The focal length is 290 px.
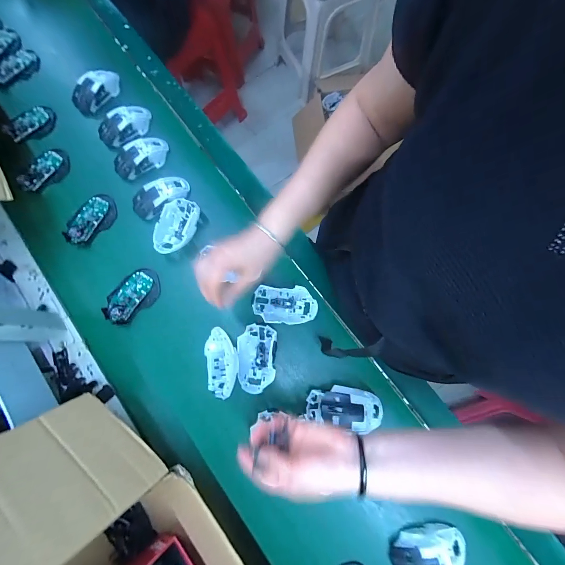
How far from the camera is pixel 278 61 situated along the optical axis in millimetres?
1582

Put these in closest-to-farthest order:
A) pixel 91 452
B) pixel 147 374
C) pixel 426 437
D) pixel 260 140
1. pixel 426 437
2. pixel 91 452
3. pixel 147 374
4. pixel 260 140

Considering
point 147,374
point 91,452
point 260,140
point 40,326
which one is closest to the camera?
point 91,452

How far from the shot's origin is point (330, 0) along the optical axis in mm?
1134

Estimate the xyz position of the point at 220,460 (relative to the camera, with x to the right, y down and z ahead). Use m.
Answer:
(-0.110, 0.313, 0.500)

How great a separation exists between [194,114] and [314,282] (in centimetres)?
45.9

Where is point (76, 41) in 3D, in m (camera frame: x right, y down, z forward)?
(-0.492, -0.576, 0.679)

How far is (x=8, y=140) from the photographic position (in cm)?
59.3

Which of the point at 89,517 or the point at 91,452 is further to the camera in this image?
the point at 91,452

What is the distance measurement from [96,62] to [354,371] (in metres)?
0.891

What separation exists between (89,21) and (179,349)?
2.721 feet

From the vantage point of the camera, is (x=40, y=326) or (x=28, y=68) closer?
(x=40, y=326)

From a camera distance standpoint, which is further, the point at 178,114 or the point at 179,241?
the point at 178,114

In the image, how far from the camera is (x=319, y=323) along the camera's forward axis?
54.0 cm

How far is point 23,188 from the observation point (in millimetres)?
582

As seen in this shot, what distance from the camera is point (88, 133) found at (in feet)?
2.100

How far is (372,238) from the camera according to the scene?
323 millimetres

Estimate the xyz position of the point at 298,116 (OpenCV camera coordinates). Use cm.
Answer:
(7.4, -75.0, 128.6)

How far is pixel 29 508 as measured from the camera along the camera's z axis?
0.961 feet

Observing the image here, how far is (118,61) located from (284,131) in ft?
3.649

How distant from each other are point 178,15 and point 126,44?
51.7 centimetres

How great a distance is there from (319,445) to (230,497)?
28.6cm

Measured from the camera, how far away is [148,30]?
1.037 meters
